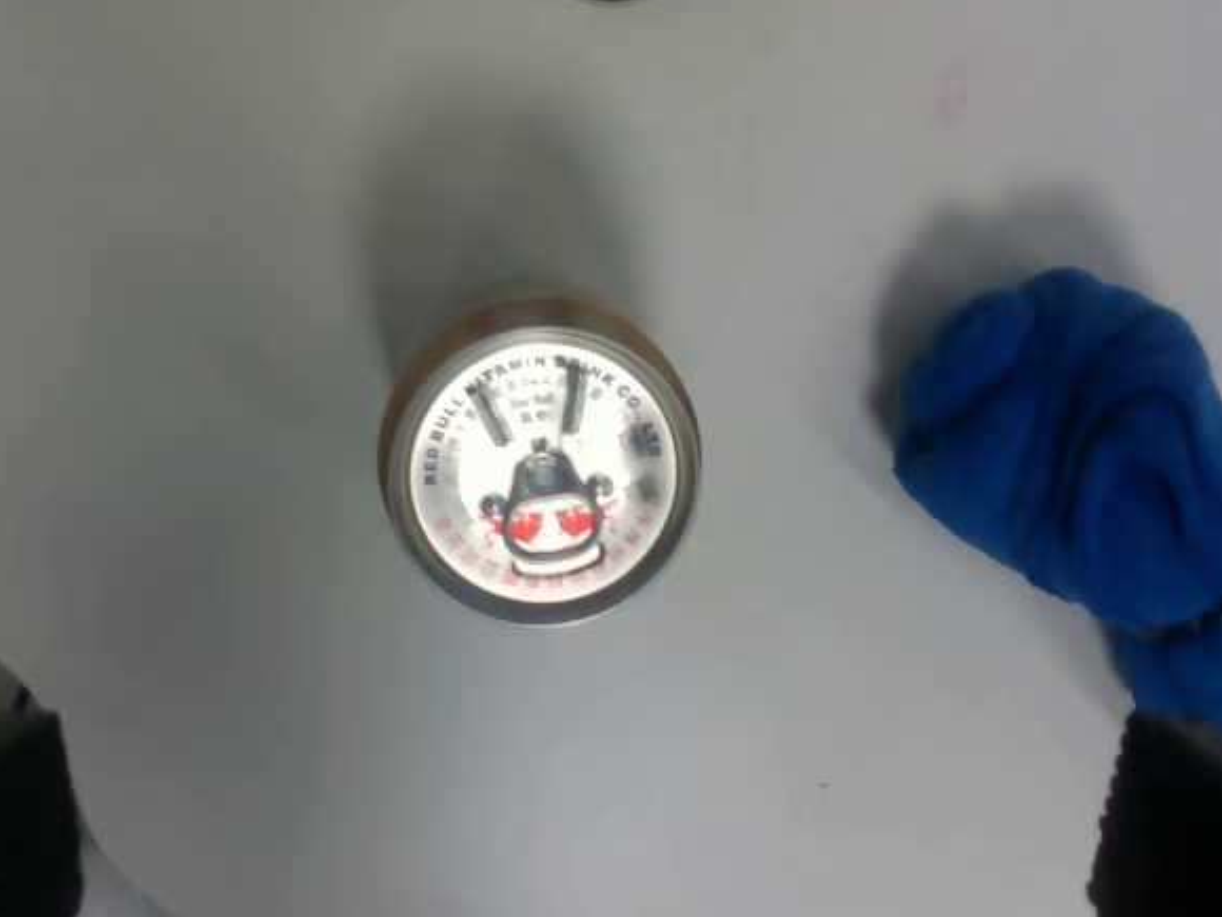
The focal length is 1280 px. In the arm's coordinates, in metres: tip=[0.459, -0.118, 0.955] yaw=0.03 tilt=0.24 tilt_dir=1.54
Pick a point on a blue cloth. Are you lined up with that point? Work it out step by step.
Blue cloth: at (1071, 437)
Where the gripper would land: (547, 538)
Gap right in the picture ≈ 0.116 m
Gap up in the picture ≈ 0.016 m
Picture right, in the arm's axes = (cos(yaw), sin(yaw)) = (cos(0.03), sin(0.03)) = (1.000, 0.030)
Picture up, in the arm's axes = (-sin(yaw), cos(yaw)) = (-0.030, 1.000)
Move = gap right · picture right + gap up · picture up = 0.116 · (1.000, 0.030) + 0.016 · (-0.030, 1.000) = (0.116, 0.019) m
Target = tip + move = (0.459, -0.118) + (0.116, 0.019) = (0.575, -0.099) m
Distance to move = √(0.116² + 0.019²) = 0.118 m
Lined up (within 0.02 m)? 0.118 ≥ 0.02, so no
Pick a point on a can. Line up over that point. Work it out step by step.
Can: at (542, 458)
Where the gripper would land: (547, 538)
Gap right in the picture ≈ -0.002 m
Gap up in the picture ≈ 0.015 m
Picture right, in the arm's axes = (cos(yaw), sin(yaw)) = (cos(0.03), sin(0.03)) = (1.000, 0.030)
Picture up, in the arm's axes = (-sin(yaw), cos(yaw)) = (-0.030, 1.000)
Move = gap right · picture right + gap up · picture up = -0.002 · (1.000, 0.030) + 0.015 · (-0.030, 1.000) = (-0.002, 0.015) m
Target = tip + move = (0.459, -0.118) + (-0.002, 0.015) = (0.457, -0.103) m
Distance to move = √((-0.002)² + 0.015²) = 0.015 m
Lined up already (within 0.02 m)? 0.015 < 0.02, so yes
